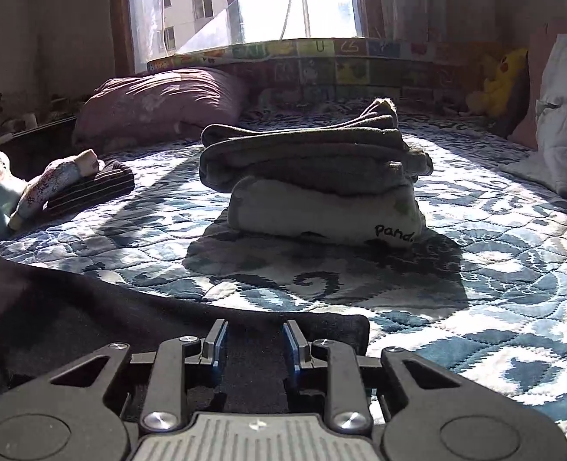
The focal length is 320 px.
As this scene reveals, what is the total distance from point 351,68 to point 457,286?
4.962ft

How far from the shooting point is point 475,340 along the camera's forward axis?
0.185 metres

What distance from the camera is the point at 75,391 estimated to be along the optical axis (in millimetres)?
55

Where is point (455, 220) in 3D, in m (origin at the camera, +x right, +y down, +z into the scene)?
(0.213, -0.014, 0.360)

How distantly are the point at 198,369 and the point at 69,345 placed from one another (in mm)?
133

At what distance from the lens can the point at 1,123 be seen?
4.194 ft

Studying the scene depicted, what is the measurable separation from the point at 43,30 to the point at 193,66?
52.80 inches

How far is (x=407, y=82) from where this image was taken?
1.447 metres

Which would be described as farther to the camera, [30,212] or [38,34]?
[38,34]

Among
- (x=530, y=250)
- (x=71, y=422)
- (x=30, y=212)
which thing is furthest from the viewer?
(x=30, y=212)

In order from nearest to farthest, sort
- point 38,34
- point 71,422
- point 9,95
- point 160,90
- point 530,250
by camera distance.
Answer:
point 71,422
point 530,250
point 160,90
point 9,95
point 38,34

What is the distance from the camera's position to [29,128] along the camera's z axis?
4.260 feet

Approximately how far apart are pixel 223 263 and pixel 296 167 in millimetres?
123

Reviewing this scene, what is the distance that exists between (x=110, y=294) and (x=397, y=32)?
5.485 ft

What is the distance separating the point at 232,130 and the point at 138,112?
934 millimetres

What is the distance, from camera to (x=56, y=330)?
0.174 metres

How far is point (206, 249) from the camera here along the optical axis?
1.080 ft

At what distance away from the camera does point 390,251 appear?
298 millimetres

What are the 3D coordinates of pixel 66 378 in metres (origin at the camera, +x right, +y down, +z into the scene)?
(-0.055, 0.038, 0.063)

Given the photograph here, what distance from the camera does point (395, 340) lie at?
195 millimetres

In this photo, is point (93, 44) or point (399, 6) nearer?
point (399, 6)

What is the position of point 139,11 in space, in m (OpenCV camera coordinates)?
(-0.820, -1.342, 1.477)
